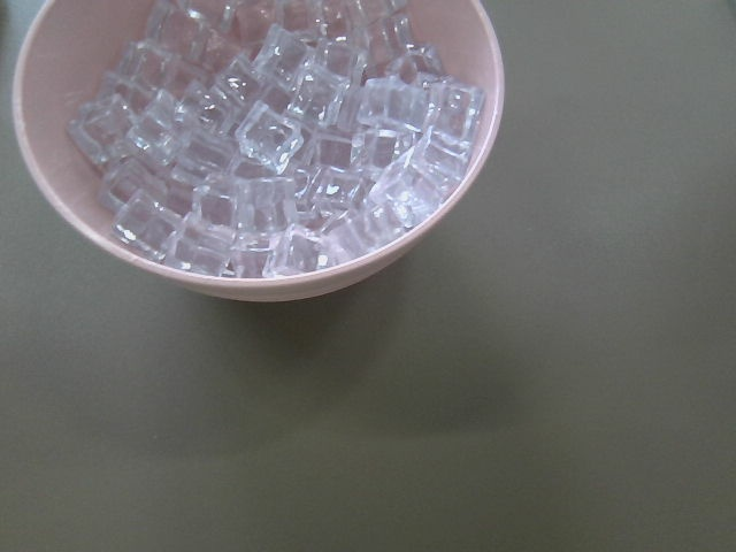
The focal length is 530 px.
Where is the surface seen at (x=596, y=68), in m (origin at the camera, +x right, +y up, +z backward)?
(0.152, 0.141, -0.357)

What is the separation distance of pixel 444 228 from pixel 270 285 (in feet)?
0.48

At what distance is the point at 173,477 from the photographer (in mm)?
255

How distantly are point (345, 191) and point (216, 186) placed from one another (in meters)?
0.06

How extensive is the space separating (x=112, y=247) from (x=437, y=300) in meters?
0.17

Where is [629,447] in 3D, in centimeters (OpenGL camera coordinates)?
(13.3, -8.6, -27.2)

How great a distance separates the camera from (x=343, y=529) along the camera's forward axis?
25.2 cm

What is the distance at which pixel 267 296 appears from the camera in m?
0.21

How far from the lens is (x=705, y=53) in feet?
1.20

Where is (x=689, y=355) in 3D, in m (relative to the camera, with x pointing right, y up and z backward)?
(0.175, -0.042, -0.291)

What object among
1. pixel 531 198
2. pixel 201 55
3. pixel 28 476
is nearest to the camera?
pixel 28 476

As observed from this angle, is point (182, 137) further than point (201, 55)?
No

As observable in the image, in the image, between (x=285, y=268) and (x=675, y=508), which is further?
(x=675, y=508)

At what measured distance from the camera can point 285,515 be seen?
252mm

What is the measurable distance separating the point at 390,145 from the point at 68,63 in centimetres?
15.0

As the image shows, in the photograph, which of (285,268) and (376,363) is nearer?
(285,268)

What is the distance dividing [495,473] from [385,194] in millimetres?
148

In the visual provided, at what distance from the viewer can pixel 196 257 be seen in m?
0.23

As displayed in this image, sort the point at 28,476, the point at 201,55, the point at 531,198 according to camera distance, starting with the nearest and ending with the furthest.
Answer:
the point at 28,476 → the point at 201,55 → the point at 531,198

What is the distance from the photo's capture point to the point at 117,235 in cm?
23.3

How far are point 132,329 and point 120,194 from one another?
0.242 feet

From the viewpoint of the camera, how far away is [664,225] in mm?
319

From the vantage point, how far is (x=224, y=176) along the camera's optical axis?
25.7 centimetres
